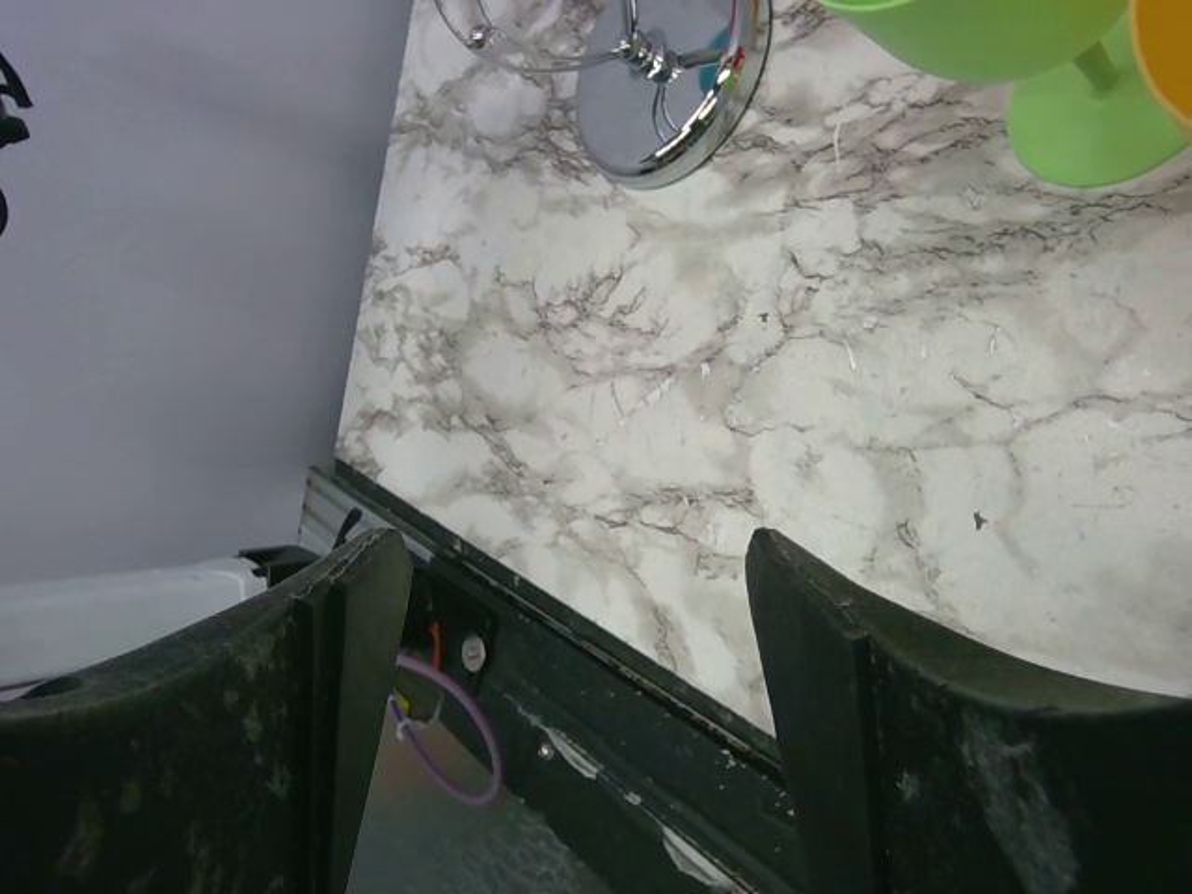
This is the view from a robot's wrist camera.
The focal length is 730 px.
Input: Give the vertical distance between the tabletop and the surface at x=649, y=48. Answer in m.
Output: Its height is 0.030m.
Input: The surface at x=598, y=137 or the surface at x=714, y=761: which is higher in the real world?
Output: The surface at x=598, y=137 is higher.
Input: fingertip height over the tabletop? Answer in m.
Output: I'd estimate 0.232m.
